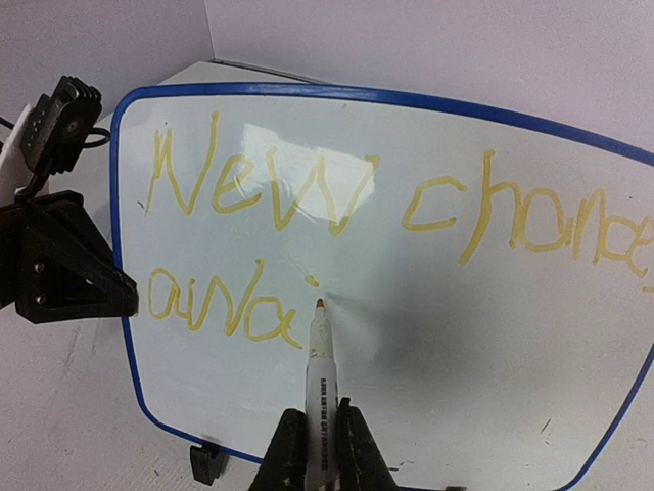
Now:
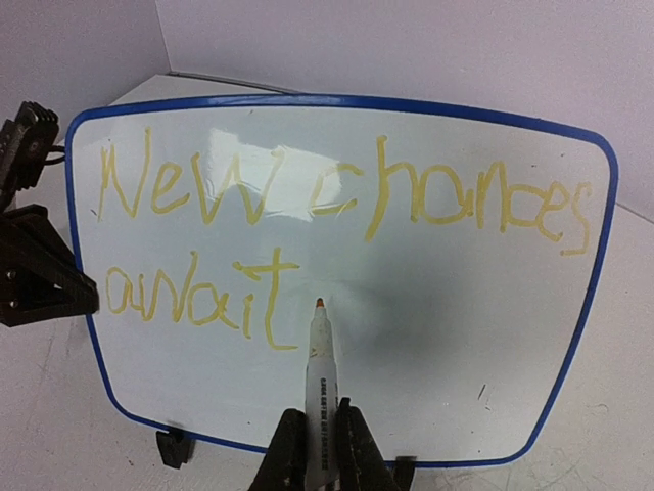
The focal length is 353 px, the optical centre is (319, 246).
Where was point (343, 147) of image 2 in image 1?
[447, 158]
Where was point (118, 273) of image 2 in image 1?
[163, 275]
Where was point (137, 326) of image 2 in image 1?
[181, 335]
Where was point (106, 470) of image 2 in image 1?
[128, 476]
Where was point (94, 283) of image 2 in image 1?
[134, 284]
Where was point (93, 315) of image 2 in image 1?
[130, 318]
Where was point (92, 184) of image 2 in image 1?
[141, 173]
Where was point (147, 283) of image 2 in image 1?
[199, 290]
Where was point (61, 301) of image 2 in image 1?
[95, 300]
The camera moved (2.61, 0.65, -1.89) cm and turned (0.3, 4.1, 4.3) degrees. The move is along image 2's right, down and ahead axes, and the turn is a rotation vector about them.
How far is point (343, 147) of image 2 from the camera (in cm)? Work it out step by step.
Match in image 1: (447, 158)
Lens distortion: too large to triangulate
Depth by eye ≈ 14.6 cm
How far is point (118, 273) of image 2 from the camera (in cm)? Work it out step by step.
Match in image 1: (163, 275)
Lens distortion: too large to triangulate
Depth by eye ≈ 17.8 cm
